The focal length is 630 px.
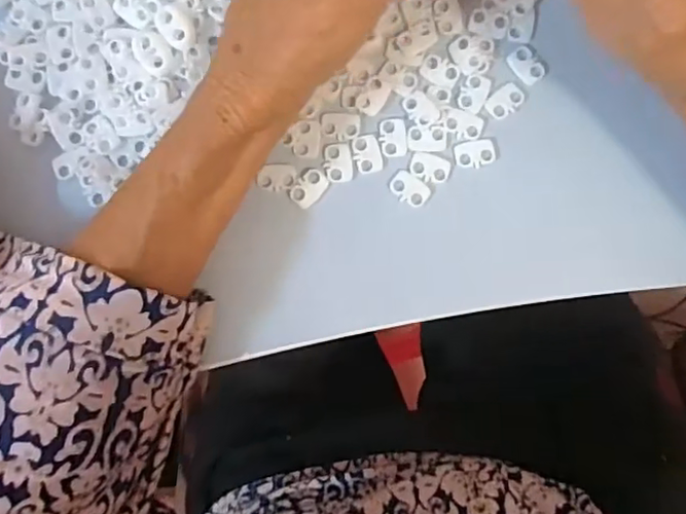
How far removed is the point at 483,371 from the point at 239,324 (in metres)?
0.31

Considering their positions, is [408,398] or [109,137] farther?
[408,398]

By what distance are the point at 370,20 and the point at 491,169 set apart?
0.10 m

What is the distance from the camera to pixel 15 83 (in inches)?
11.51

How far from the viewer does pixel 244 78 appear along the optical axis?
0.738ft

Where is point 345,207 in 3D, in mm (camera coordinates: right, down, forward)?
(2, -25, 288)

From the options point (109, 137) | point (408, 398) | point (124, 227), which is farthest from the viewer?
point (408, 398)

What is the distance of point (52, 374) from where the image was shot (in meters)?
0.24

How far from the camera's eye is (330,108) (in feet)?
0.94

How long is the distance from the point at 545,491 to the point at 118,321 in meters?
0.26

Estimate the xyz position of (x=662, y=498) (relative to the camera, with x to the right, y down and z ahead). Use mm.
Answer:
(245, 179, 491)

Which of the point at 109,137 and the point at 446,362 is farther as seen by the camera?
the point at 446,362

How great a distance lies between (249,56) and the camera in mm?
222

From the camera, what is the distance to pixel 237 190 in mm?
253

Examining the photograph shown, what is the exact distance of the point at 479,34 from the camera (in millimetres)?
282

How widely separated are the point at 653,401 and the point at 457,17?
14.43 inches

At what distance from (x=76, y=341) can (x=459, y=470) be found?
0.763 feet

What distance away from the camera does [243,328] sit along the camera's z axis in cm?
29.0

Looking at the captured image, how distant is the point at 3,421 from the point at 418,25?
0.23 m

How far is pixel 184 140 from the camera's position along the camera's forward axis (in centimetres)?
23.7

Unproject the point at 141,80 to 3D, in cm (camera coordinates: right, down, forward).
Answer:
(-9.2, -8.3, 28.5)

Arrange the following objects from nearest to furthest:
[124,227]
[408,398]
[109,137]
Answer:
[124,227]
[109,137]
[408,398]
